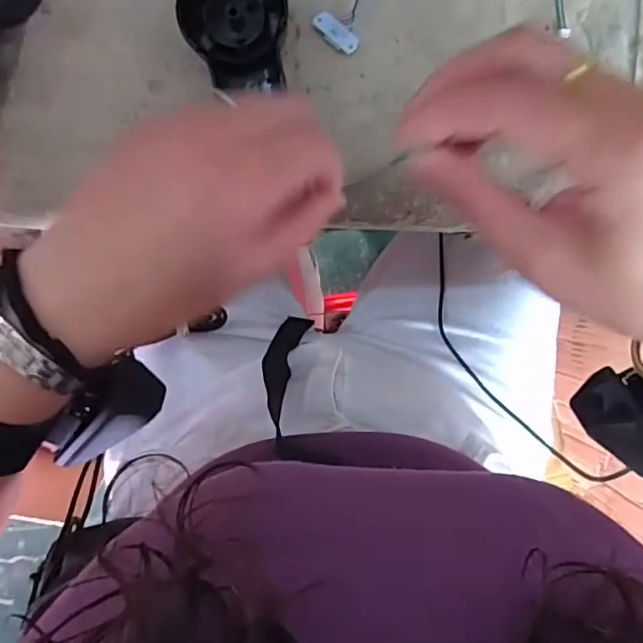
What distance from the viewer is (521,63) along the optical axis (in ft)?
0.630

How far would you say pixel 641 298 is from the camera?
205 mm

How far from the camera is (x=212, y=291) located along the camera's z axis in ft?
0.737

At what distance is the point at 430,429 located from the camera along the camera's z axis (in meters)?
0.411

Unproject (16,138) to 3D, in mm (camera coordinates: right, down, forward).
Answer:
(-191, -115, 345)

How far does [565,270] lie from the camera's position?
0.208 m

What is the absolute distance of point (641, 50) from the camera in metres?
0.337

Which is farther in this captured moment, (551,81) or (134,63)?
(134,63)

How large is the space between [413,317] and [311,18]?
270 millimetres

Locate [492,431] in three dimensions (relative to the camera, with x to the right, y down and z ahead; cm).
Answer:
(14.0, 9.0, 45.8)

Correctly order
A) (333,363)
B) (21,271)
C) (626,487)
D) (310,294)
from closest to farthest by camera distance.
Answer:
1. (21,271)
2. (333,363)
3. (626,487)
4. (310,294)

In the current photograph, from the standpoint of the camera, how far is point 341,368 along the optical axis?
41.4 cm

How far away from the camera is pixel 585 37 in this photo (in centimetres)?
33.7

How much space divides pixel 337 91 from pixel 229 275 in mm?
176

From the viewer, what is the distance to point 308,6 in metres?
0.334

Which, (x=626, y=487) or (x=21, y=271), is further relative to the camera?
(x=626, y=487)

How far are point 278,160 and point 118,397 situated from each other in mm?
138

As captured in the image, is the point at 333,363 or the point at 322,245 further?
the point at 322,245

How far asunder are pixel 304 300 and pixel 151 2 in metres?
0.464

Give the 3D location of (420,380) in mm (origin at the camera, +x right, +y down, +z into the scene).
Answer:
(80, 47, 451)

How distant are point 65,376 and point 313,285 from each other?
61.5 cm

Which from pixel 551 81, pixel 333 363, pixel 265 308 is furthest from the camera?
pixel 265 308

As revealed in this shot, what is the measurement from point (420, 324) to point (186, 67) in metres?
0.286
